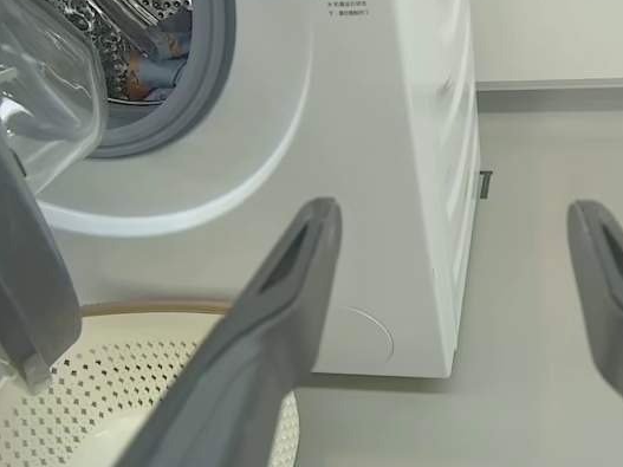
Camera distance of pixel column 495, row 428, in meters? Roughly 0.59 meters.
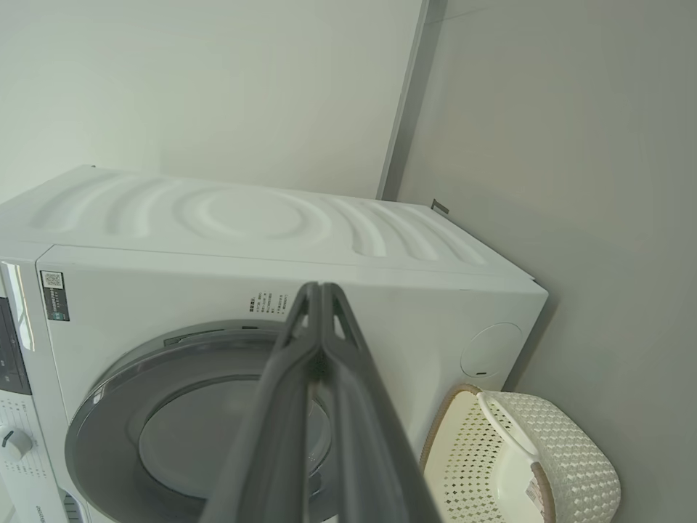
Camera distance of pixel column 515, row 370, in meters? Roughly 0.58 meters.
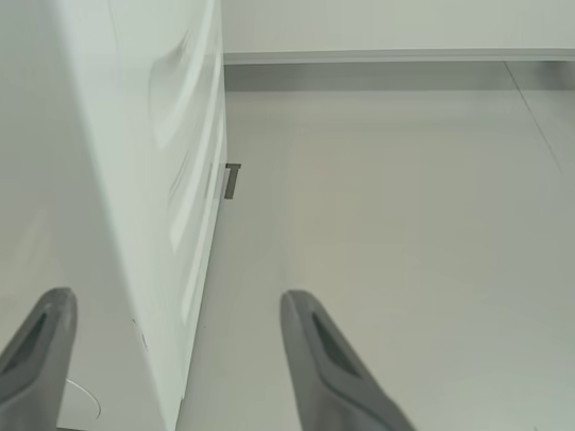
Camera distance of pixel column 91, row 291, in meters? Roughly 0.30 meters.
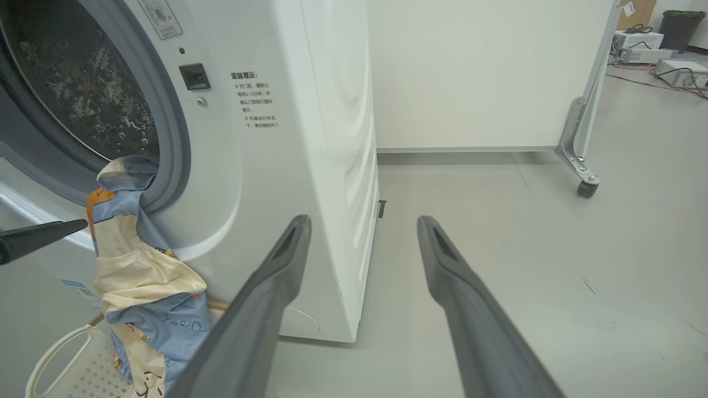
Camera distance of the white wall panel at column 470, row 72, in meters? Roughly 0.81 meters.
